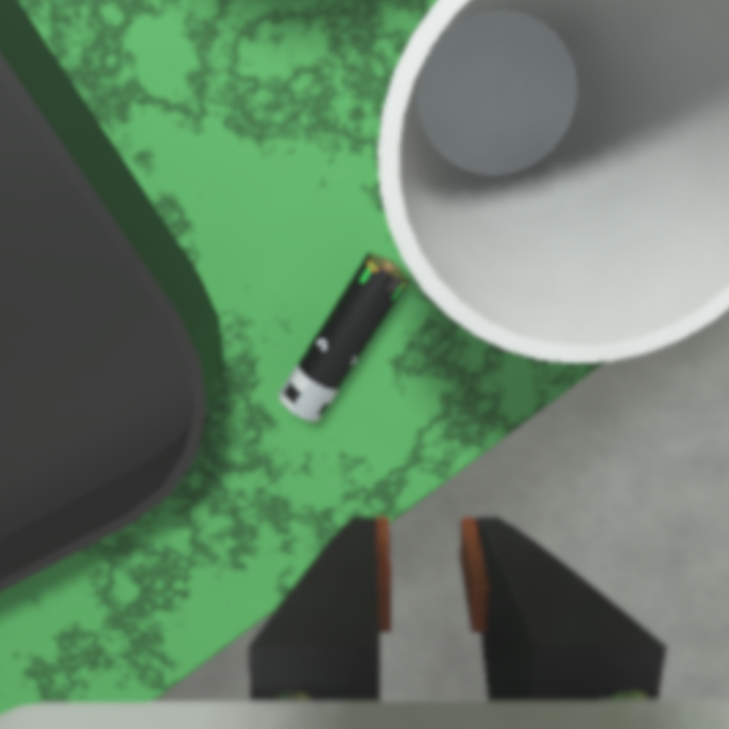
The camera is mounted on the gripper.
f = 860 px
Q: Horizontal and vertical move so the jaws point at the cup located at (601, 138) (millimetres)? Use signs: + is right and down.
A: [+48, -51]
Q: In this image, how far are the gripper's fingertips from the battery located at (343, 335) (millimetres)?
A: 103
Q: Vertical offset of pixel (245, 286) w.r.t. gripper axis, gripper frame. [millimetres] Count down as positive.
A: -6
Q: What's the spacing between the jaw tips and pixel (242, 475) (millimetres)?
A: 137
Q: how much further does the gripper need to advance to be level with pixel (245, 286)
[millimetres]
A: 116
Q: Where does pixel (245, 286) sit, left or right, with respect to the gripper?
A: left
